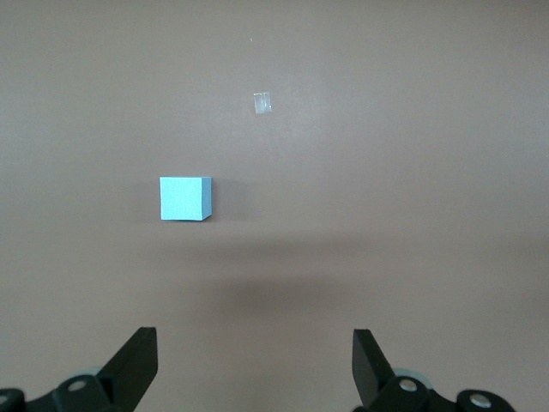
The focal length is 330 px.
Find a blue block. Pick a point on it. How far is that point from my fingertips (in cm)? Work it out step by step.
Where the fingertips would meet: at (256, 335), depth ≈ 16.4 cm
Blue block: at (185, 196), depth ≈ 46.0 cm
Forward = object depth - fingertip depth = 46.0 - 16.4 = 29.6 cm
Right of the fingertips ≈ -11.6 cm
Down from the fingertips ≈ -8.0 cm
Distance = √(forward² + right² + down²) = √(29.6² + (-11.6)² + (-8.0)²) = 32.8 cm
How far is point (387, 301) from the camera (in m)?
0.544
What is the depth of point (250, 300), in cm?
54.6
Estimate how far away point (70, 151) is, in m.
0.519
